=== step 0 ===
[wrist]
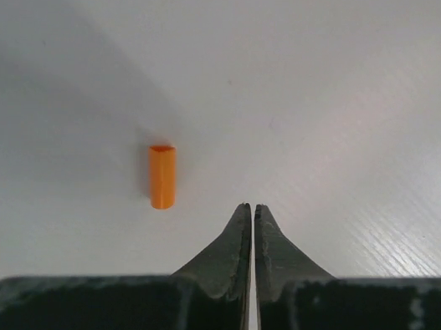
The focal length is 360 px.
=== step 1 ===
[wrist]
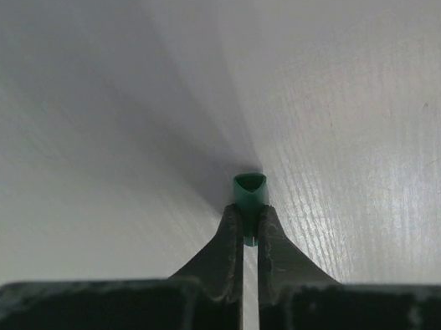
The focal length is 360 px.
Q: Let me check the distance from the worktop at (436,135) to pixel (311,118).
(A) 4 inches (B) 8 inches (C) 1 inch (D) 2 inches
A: (D)
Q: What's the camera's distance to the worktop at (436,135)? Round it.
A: 5 inches.
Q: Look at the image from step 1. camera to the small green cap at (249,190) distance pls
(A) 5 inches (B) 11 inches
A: (A)
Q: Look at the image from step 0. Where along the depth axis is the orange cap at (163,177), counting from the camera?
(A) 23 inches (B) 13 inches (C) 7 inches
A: (C)
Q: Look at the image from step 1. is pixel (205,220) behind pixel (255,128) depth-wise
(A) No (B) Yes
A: (B)
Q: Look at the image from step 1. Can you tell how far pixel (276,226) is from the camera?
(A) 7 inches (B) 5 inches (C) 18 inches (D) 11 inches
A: (B)
